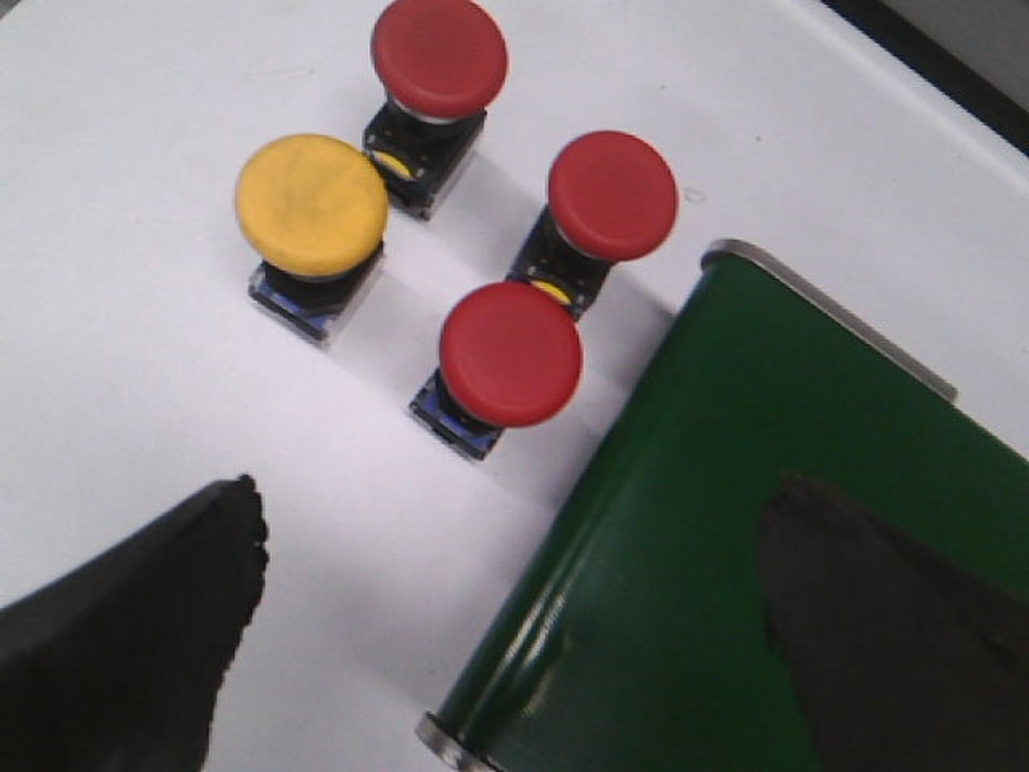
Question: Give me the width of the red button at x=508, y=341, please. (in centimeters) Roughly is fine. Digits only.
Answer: 4

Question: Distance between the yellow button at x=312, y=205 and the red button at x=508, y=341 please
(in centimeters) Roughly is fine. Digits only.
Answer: 6

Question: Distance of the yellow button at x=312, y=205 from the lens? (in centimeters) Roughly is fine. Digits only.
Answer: 20

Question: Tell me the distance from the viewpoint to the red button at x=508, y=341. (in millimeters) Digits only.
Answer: 205

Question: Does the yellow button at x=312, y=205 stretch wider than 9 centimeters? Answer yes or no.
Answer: No.

